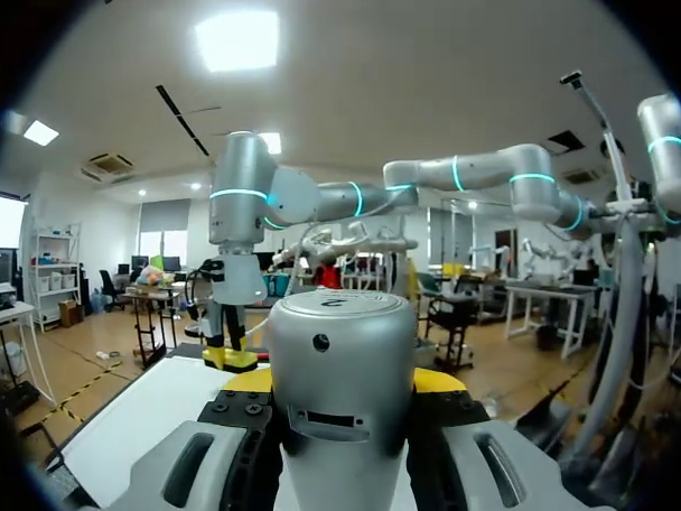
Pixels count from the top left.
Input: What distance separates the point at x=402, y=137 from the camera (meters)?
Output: 2.739 m
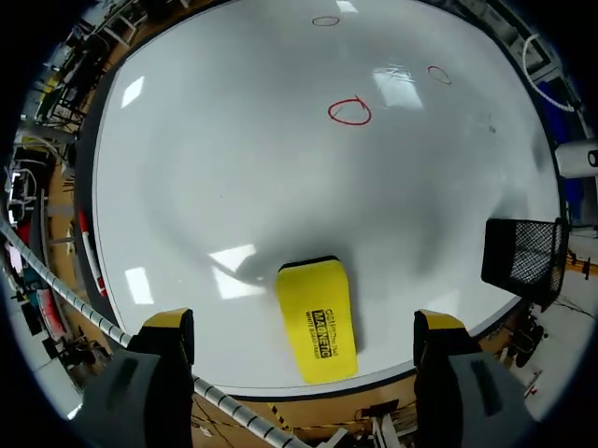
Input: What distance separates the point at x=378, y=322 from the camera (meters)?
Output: 0.154 m
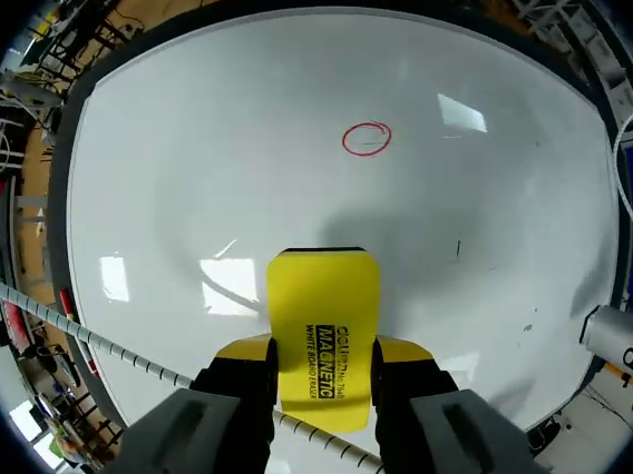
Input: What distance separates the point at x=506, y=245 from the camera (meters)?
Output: 0.156 m
